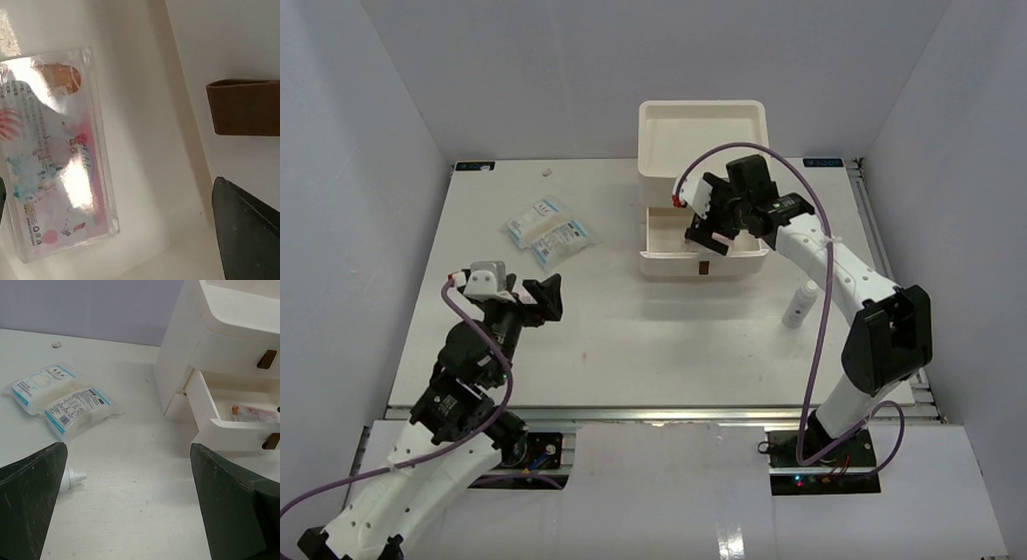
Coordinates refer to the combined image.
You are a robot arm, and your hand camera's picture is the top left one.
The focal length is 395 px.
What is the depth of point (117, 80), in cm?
24.1
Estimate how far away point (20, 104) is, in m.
0.211
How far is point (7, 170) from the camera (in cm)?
21.5
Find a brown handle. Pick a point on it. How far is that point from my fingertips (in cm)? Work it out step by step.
Where the fingertips would meet: at (107, 186), depth ~ 14.9 cm
Brown handle: at (254, 107), depth ~ 14.2 cm
Forward = object depth - fingertip depth = 14.2 - 14.9 = -0.7 cm
Right of the fingertips ~ 5.3 cm
Down from the fingertips ~ -2.9 cm
Straight-line distance = sqrt(forward**2 + right**2 + down**2) = sqrt((-0.7)**2 + 5.3**2 + (-2.9)**2) = 6.1 cm
